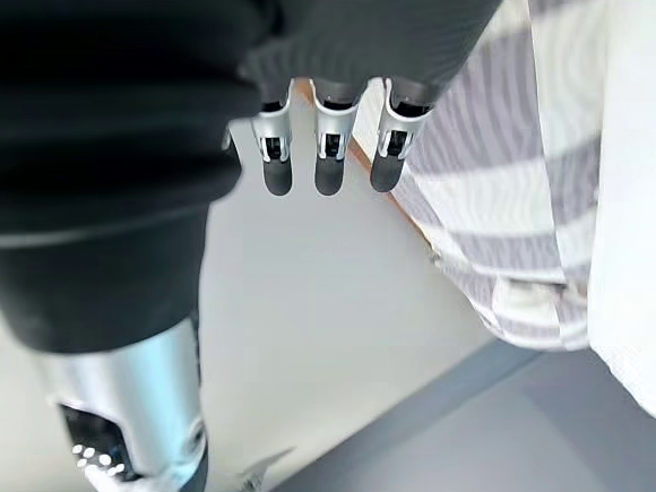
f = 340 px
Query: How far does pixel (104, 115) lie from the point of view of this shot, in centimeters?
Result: Around 4.8cm.
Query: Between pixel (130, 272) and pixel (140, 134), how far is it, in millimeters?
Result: Estimated: 24mm.
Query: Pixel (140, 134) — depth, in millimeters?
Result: The camera is 52mm from pixel (140, 134).
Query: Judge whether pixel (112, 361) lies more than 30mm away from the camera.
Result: yes
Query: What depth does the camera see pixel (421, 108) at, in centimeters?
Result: The camera is 13.2cm from pixel (421, 108).
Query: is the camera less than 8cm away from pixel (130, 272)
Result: yes
